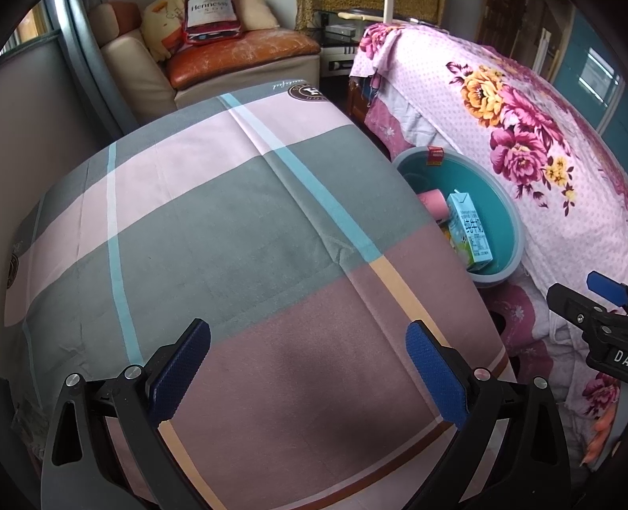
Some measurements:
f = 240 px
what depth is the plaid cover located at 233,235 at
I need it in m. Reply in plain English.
Roughly 0.196 m.
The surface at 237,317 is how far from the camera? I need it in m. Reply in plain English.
The camera is 0.166 m from the surface at 237,317.
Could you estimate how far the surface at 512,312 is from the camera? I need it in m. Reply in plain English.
Around 0.447 m.
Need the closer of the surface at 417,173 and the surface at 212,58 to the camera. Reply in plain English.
The surface at 417,173 sits closer.
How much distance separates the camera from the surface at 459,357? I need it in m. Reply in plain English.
Roughly 0.077 m.
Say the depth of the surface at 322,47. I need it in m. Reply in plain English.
It's 0.943 m away.
